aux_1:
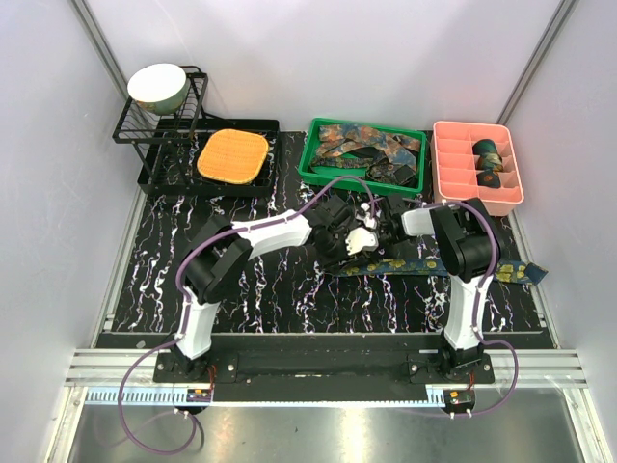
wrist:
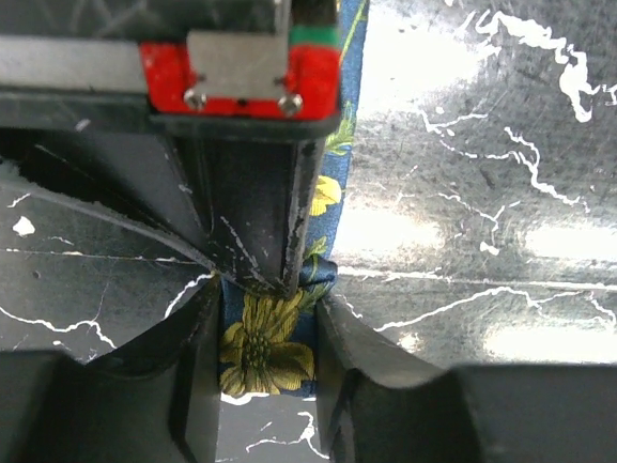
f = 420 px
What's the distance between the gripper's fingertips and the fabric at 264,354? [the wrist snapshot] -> ~2.9cm
